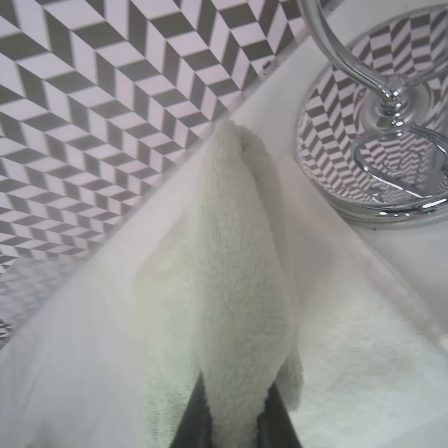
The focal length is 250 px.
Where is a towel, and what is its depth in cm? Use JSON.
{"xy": [351, 322], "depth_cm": 17.2}
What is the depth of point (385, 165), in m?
0.178
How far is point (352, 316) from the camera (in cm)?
17.2
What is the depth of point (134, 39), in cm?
22.4
